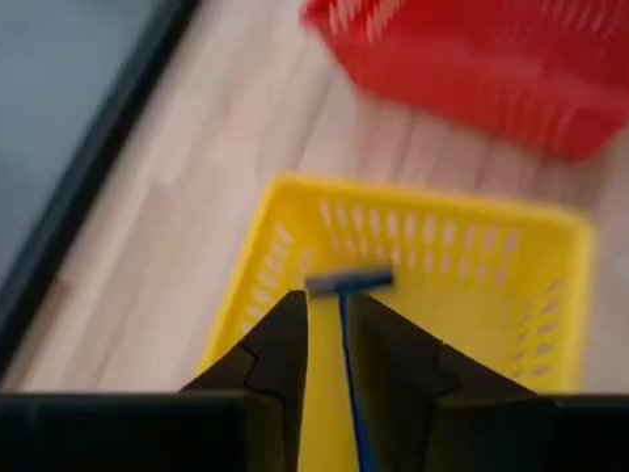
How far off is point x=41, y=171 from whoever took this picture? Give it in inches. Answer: 61.1in
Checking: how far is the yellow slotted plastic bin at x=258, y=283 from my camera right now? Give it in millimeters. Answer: 170mm
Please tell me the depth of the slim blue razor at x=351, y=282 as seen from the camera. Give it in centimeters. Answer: 18.9cm
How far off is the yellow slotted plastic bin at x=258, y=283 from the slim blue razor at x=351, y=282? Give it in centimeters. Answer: 4.3cm
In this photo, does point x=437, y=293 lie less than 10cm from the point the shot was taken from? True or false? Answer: false
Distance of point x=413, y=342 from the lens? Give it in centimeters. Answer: 7.6cm
